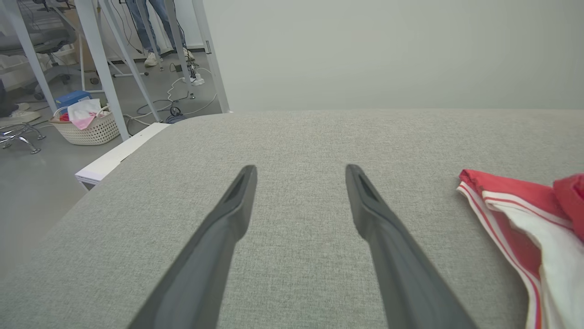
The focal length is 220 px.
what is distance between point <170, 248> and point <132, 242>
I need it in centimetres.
Roughly 4.7 centimetres.
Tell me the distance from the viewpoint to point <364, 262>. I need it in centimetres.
Roughly 18.2 centimetres.
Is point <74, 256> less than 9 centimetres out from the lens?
No.
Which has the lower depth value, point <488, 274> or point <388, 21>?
Point <488, 274>.
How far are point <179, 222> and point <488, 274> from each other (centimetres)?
Roughly 28.1 centimetres.
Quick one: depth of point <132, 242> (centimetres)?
Roughly 21.9 centimetres.
